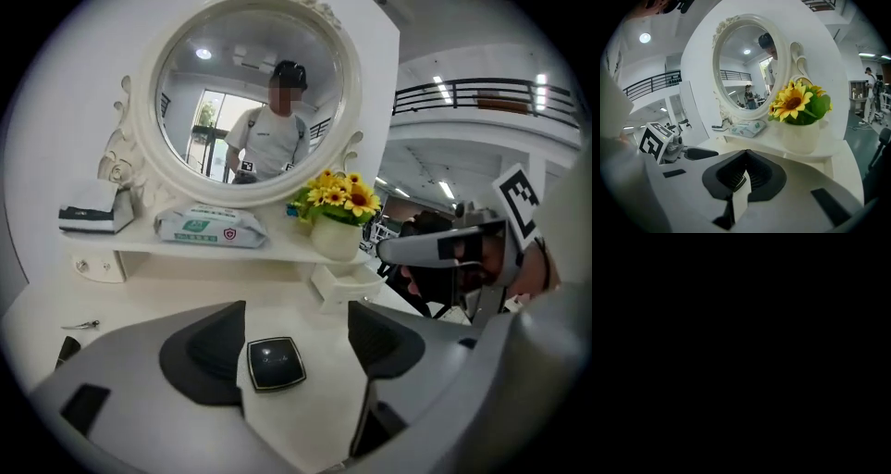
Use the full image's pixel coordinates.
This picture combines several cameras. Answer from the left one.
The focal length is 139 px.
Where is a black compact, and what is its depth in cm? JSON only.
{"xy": [275, 362], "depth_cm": 13.5}
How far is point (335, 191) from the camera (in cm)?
23.6
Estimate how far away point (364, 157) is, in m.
0.404
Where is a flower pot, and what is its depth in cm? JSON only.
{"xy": [334, 240], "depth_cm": 27.4}
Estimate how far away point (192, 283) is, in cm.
22.5
